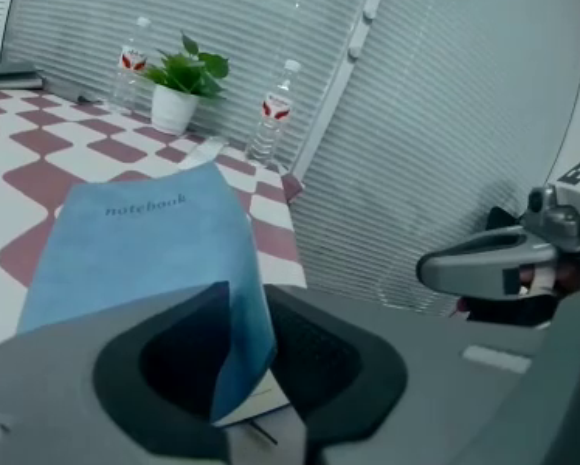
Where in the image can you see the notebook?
(146, 245)

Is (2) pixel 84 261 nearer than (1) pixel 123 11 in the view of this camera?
Yes

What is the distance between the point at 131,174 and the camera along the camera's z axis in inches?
9.68

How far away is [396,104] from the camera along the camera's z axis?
0.561m

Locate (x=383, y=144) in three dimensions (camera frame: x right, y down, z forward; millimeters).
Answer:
(270, -233, 619)

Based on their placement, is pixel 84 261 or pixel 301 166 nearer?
pixel 84 261

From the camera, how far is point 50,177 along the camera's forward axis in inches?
6.42

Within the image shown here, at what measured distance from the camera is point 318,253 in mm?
794

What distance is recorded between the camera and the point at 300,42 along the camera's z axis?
44.9cm

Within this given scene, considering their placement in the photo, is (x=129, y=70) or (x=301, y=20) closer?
(x=129, y=70)

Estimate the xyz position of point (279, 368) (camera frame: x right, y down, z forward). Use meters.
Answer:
(-0.003, 0.062, 0.106)

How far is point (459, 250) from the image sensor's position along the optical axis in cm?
18.9

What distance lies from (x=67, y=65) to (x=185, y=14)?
386 millimetres

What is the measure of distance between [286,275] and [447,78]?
722 millimetres

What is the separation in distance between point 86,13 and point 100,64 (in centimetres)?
16.3

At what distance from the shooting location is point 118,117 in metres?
0.374

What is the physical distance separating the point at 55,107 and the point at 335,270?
2.998ft

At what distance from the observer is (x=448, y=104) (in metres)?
0.578
